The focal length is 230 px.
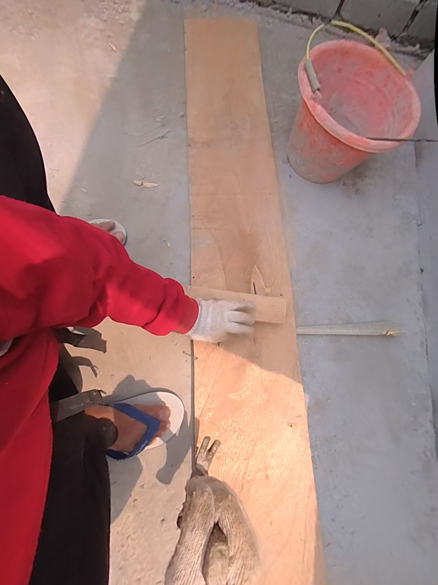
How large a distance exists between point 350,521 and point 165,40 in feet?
4.322

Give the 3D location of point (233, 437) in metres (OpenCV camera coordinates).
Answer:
(0.029, 0.297, 0.477)

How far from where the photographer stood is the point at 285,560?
430 mm

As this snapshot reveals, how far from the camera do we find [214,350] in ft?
1.702

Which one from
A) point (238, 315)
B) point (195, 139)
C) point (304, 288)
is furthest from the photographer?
point (195, 139)

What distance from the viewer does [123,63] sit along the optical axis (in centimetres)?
69.4

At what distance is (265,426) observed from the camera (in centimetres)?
48.4

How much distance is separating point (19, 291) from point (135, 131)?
0.651 meters

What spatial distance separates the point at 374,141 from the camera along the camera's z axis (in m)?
0.479

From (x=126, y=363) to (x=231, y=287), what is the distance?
0.293 metres

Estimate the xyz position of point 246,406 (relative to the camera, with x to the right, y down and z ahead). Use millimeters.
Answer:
(59, 241, 493)

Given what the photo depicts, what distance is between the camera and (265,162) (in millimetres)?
632

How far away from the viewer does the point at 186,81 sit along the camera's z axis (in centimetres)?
67.1

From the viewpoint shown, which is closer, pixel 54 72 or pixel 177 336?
pixel 177 336

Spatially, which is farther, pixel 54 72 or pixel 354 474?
pixel 54 72

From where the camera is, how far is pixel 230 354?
51.7 centimetres

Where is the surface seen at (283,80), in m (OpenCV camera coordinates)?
(0.203, -0.664, 0.727)

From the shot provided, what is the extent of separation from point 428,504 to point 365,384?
25.9 centimetres

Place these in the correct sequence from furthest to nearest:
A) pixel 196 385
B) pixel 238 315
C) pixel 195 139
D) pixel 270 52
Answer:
pixel 270 52, pixel 195 139, pixel 196 385, pixel 238 315

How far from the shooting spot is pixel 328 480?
49.1 cm

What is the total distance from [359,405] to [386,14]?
48.15 inches

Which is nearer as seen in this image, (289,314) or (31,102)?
(289,314)

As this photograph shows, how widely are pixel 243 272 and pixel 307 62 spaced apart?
17.78 inches
